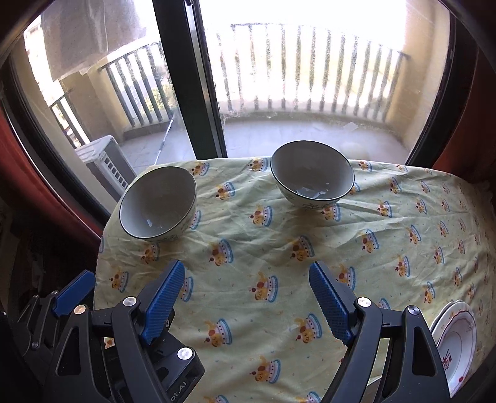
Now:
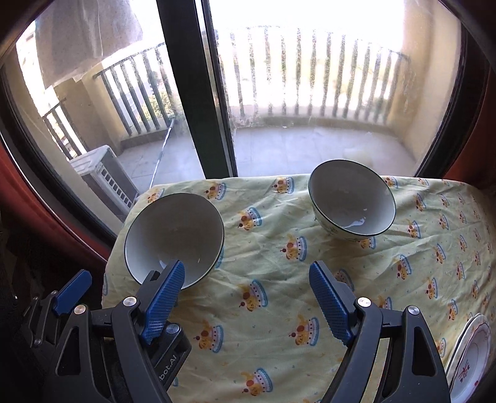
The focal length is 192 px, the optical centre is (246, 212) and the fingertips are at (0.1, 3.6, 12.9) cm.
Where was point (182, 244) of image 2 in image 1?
[166, 208]
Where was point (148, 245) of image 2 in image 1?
[139, 209]
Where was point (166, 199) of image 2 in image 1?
[155, 172]
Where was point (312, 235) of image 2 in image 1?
[278, 206]
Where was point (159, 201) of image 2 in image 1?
[149, 173]
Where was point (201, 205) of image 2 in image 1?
[182, 175]
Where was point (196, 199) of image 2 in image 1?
[179, 170]
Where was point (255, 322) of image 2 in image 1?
[221, 275]
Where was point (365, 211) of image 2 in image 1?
[327, 185]
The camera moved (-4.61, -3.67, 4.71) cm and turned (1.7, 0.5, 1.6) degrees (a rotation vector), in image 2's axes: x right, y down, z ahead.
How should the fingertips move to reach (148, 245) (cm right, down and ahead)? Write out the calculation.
In image 1: (139, 209)
Lens distortion: too large to triangulate
Estimated depth ≈ 22.3 cm
Right of the camera ≈ -12.7 cm
Down from the camera ≈ 4.2 cm
From the fingertips = (right, down, depth) - fingertips = (-12.7, 4.2, 22.3) - (0.1, 3.6, 12.9) = (-12.8, 0.6, 9.4) cm
If I closed now, would that point be between the fingertips? no
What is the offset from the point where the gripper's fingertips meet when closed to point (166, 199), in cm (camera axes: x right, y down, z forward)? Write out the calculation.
In image 1: (155, 172)
Lens distortion: too large to triangulate
Estimated depth ≈ 23.7 cm
Right of the camera ≈ -10.5 cm
Down from the camera ≈ -1.7 cm
From the fingertips = (right, down, depth) - fingertips = (-10.5, -1.7, 23.7) - (0.1, 3.6, 12.9) = (-10.6, -5.3, 10.8) cm
If I closed now, would that point be between the fingertips? no
